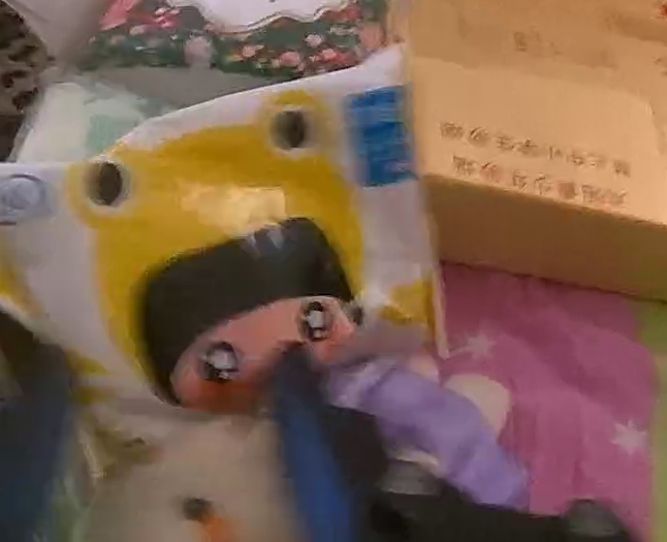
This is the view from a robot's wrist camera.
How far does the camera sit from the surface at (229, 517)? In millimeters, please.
Depth: 95 millimeters.

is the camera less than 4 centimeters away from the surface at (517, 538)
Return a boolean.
false

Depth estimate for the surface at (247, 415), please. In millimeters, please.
About 114 millimeters.

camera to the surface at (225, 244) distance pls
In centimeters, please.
Close to 12.6 centimeters.

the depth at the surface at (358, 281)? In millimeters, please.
142 millimeters.

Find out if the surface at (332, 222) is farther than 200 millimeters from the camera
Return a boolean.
false

